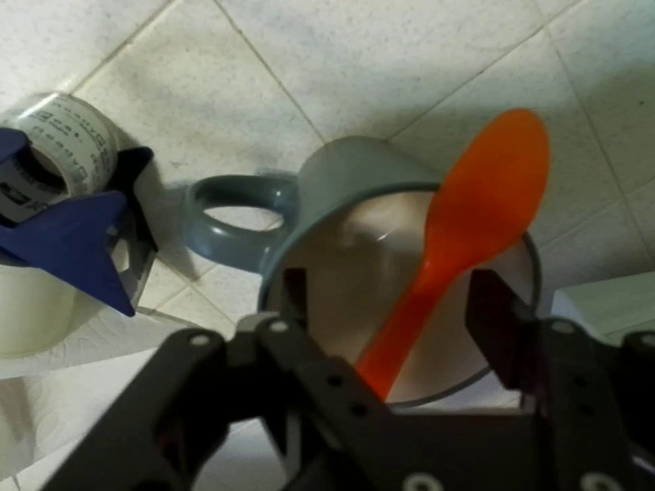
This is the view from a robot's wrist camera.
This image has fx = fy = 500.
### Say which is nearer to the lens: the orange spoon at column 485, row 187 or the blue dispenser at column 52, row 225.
orange spoon

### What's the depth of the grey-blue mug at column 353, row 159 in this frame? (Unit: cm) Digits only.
19.8

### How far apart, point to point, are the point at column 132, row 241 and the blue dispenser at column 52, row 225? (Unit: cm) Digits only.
4.9

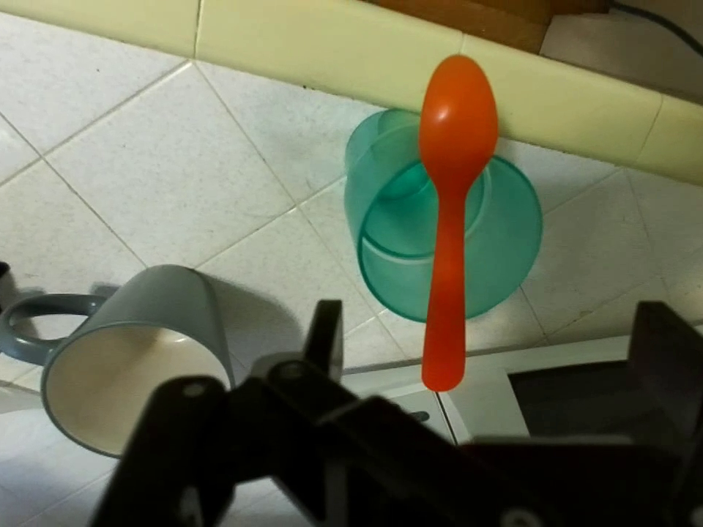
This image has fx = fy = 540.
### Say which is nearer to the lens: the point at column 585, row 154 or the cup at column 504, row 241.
cup at column 504, row 241

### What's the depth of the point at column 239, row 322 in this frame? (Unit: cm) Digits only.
40.4

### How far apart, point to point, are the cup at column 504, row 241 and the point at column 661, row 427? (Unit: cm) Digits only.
18.4

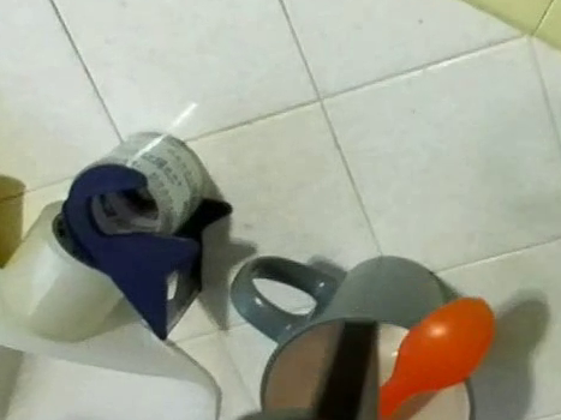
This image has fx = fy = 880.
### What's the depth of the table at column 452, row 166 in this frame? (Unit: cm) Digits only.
44.9

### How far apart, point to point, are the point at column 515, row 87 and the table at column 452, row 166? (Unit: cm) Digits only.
5.2

